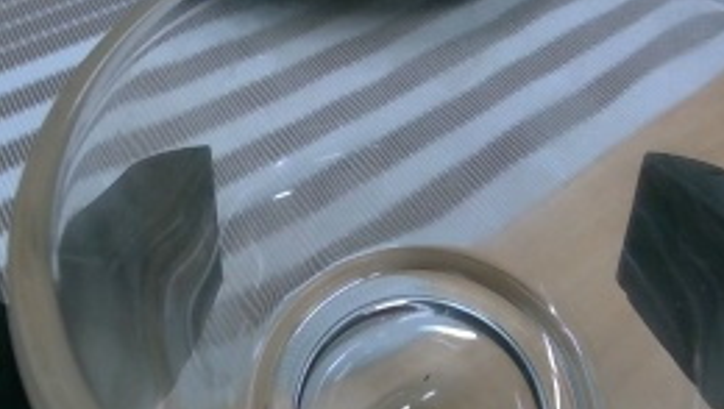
What's the depth to point <37, 93>?
Answer: Roughly 208 millimetres.
Please report the distance between the lens and the placemat at <57, 1>.
Answer: The placemat at <57, 1> sits about 234 millimetres away.
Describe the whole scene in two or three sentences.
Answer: A clear, round glass object fills much of a close-up view, with a raised circular part near the bottom. Beneath it are a striped woven cloth or mat and a tan, wood-like surface. Dark gripper fingers appear at the left and right.
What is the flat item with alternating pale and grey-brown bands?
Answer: It is a striped woven cloth or placemat.
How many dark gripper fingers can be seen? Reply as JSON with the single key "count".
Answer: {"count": 2}
